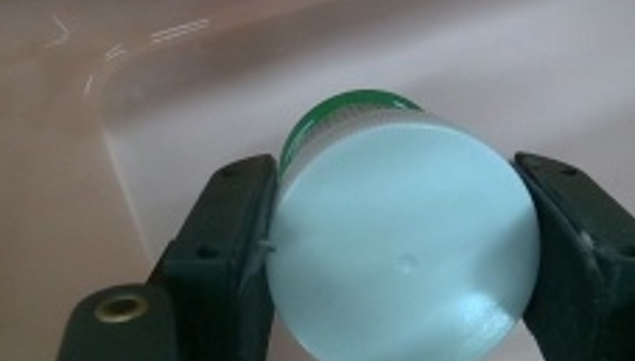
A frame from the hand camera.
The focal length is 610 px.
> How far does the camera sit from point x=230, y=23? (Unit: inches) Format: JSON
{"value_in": 7.2}
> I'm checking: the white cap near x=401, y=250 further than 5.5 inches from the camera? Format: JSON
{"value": false}
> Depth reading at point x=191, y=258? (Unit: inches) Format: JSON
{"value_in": 2.9}
